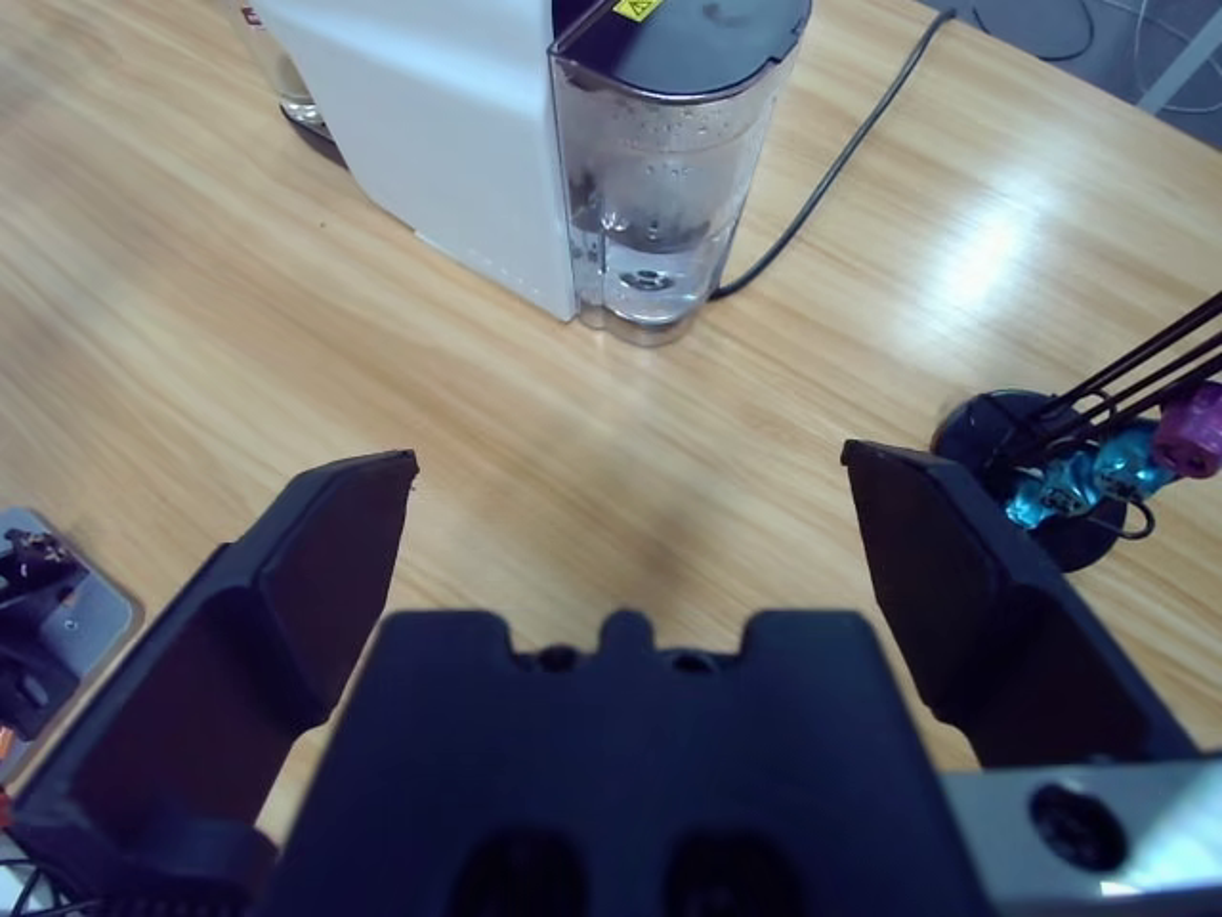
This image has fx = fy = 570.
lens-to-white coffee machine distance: 9.3 in.
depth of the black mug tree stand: 13.0 in.
